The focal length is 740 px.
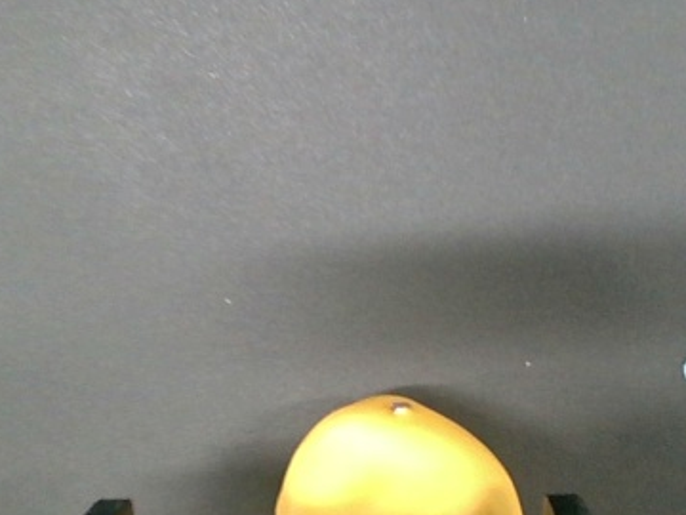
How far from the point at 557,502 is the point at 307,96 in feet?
0.377

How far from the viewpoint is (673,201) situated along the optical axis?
0.187m

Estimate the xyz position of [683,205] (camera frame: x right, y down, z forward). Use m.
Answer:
(0.088, -0.014, 0.186)

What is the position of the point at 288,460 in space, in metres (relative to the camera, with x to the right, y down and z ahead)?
(-0.015, 0.056, 0.203)

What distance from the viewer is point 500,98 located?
18.8 cm

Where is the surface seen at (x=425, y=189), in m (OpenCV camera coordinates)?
(0.022, -0.018, 0.192)

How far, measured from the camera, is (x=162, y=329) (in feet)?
0.663

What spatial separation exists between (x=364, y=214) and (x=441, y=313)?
0.108 feet

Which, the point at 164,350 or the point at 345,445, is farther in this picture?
the point at 164,350

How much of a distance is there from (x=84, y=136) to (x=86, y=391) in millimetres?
69

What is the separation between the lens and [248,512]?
206mm

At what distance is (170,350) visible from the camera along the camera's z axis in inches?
7.97

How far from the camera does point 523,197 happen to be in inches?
7.48

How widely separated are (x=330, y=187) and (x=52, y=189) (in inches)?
2.92

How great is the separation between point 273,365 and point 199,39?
87mm

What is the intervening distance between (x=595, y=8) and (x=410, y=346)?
0.099 m

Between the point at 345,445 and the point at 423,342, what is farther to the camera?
the point at 423,342

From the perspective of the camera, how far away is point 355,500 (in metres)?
0.161

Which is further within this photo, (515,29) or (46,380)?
(46,380)

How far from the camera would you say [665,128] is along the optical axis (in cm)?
18.5

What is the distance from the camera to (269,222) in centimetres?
19.7
